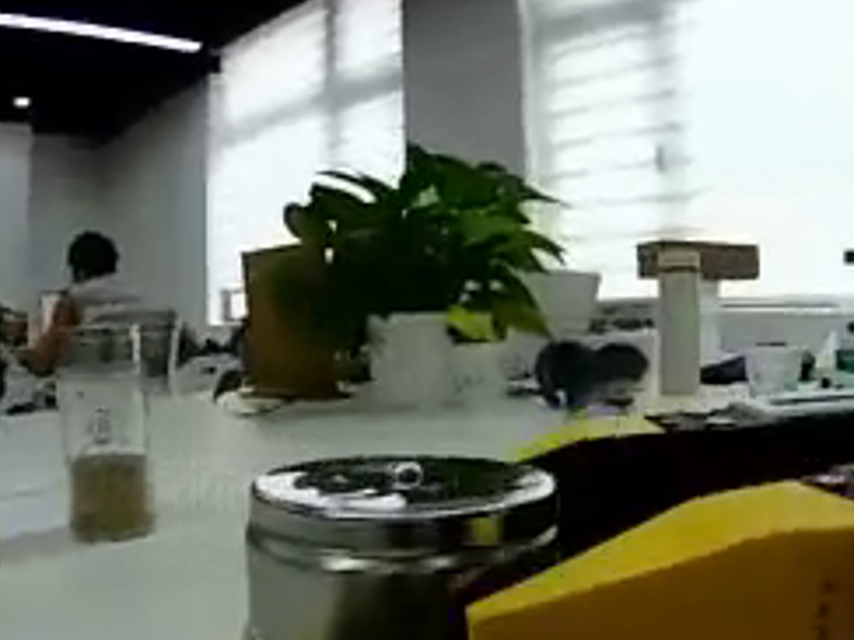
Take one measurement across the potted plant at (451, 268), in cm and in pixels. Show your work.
True size ≈ 33.2 cm
Edge pixels: (311, 309), (546, 242)
Size in the image = √((546 - 311)² + (309 - 242)²) = 244 px
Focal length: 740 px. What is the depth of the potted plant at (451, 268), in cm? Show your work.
Depth = focal length · true size / size in the image = 740 · 33.2 / 244 = 100.7 cm
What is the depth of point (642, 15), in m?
2.287
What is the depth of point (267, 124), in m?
3.810
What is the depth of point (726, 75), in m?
2.122
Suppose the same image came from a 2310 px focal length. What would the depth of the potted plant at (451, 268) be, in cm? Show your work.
Depth = focal length · true size / size in the image = 2310 · 33.2 / 244 = 314.3 cm
